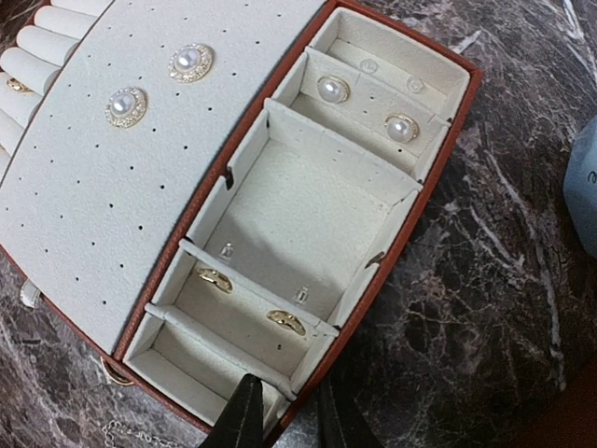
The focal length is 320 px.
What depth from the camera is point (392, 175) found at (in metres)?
0.091

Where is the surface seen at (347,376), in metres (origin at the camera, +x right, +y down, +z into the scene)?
(0.021, 0.056, 0.108)

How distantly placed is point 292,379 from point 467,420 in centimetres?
8.2

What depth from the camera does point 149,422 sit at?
11.1 cm

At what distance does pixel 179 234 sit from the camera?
0.303ft

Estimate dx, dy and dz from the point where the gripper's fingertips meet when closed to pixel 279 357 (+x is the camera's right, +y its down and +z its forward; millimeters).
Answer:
(-4, -7, 8)

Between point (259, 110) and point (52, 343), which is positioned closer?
point (259, 110)

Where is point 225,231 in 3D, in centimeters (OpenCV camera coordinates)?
(-2.2, 0.2, 10.8)

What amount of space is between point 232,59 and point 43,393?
0.593 ft

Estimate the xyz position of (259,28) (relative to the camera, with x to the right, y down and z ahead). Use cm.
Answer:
(-1.1, -7.0, 9.9)

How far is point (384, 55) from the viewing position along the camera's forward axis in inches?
4.13

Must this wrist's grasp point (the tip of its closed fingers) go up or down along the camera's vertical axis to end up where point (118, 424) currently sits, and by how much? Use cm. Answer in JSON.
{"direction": "down", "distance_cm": 3.9}

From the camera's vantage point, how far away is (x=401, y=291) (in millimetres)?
110

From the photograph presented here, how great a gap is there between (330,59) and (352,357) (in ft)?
0.341

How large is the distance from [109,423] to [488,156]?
20.3 centimetres

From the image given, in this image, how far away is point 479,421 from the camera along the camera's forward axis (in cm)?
10.3

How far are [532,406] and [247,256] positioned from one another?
145 millimetres

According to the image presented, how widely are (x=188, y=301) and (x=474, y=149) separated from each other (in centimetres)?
12.3

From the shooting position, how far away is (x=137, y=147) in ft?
0.317

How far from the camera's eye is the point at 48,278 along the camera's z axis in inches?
3.65

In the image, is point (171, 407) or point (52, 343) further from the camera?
point (52, 343)

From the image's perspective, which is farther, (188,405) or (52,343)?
(52,343)

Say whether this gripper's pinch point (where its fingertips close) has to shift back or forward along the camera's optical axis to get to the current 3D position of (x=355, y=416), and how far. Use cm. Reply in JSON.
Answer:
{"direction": "back", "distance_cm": 2.6}

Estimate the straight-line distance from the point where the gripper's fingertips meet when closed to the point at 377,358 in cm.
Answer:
3.5

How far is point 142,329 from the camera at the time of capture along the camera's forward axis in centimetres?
9.1
